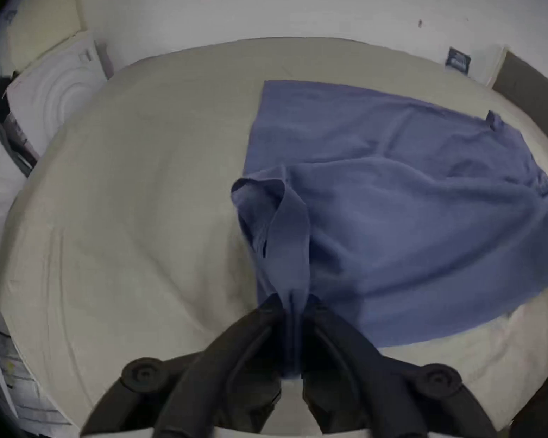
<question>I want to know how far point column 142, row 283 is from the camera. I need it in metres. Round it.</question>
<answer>0.13 m</answer>
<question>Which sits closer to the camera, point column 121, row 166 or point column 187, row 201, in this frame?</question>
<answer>point column 187, row 201</answer>
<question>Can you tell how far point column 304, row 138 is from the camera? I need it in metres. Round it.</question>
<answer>0.19 m</answer>
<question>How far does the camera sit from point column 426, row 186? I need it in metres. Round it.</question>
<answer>0.17 m</answer>
